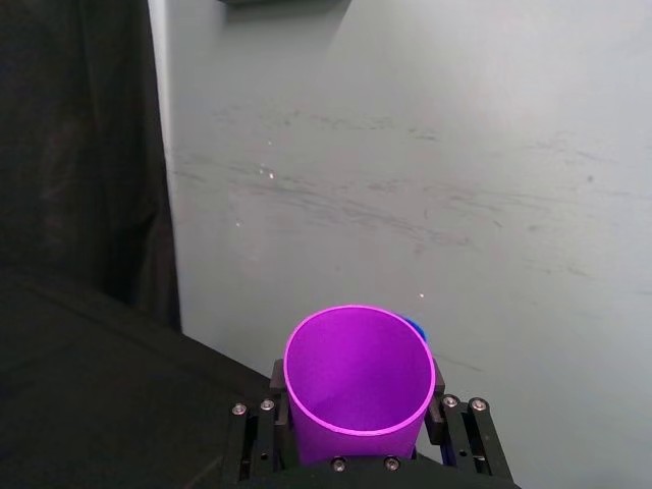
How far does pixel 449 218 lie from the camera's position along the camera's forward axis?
0.59 meters

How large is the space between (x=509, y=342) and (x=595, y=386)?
0.11 metres

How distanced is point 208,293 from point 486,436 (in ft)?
2.92

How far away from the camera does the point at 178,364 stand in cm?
47.5

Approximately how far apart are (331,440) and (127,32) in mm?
915

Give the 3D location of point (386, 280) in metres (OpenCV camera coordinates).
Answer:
(0.102, 0.059, 0.669)

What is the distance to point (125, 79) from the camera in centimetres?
80.6

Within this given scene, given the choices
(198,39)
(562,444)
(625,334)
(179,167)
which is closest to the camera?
(625,334)

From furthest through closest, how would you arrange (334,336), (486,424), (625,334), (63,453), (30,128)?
(30,128) → (625,334) → (63,453) → (334,336) → (486,424)

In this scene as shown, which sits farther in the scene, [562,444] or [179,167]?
[179,167]

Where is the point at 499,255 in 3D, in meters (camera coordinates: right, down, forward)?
(0.243, 0.014, 0.556)

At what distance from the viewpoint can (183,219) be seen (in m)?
0.95

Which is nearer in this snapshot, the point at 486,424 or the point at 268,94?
the point at 486,424

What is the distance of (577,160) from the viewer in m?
0.48

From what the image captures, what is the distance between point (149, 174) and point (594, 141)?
0.82m

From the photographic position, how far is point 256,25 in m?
0.71

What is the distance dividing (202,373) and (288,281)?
13.67 inches

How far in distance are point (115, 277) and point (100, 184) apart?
0.20m

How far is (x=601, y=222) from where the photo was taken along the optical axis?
0.48 m

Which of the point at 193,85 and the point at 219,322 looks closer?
the point at 193,85

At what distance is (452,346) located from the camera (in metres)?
0.63

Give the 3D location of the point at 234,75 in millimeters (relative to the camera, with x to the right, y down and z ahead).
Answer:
(-173, -325, 766)

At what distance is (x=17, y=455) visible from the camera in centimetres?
33.4
